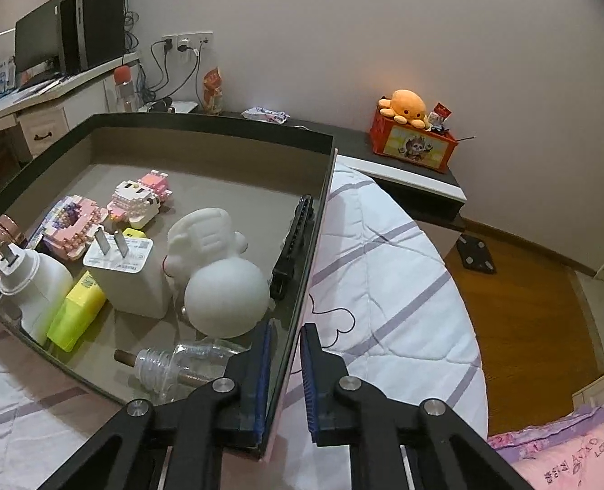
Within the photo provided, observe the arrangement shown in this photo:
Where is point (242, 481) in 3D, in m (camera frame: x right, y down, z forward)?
(-0.027, 0.116, 0.098)

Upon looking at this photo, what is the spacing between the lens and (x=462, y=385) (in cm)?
14.8

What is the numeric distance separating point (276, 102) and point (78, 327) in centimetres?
120.5

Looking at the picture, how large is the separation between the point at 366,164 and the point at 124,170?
2.824 ft

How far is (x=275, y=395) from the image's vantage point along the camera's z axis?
0.286 feet

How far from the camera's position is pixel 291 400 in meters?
0.13

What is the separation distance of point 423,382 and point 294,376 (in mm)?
82

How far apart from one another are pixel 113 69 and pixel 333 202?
1178mm

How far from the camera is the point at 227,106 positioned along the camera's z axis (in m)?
1.14

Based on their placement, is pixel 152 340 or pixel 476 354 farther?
pixel 476 354

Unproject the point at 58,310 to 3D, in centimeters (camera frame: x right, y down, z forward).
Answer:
(-15.2, 3.8, 12.1)

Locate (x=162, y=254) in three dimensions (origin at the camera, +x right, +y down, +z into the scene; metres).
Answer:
(-0.100, 0.006, 0.184)

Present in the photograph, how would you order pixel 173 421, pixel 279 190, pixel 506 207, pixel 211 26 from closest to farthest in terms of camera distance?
pixel 173 421 → pixel 279 190 → pixel 211 26 → pixel 506 207

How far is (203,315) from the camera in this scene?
0.421ft

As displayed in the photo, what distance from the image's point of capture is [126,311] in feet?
0.47

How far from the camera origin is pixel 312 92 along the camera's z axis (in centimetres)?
107.3

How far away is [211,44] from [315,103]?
0.53 metres

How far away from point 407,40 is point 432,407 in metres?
1.24

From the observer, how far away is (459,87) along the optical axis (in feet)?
3.11

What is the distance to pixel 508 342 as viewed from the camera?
98.7cm

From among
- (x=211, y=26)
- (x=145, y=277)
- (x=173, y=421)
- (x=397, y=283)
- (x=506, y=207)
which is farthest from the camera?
(x=506, y=207)

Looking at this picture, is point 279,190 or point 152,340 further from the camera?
point 279,190

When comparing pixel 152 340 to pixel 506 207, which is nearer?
pixel 152 340
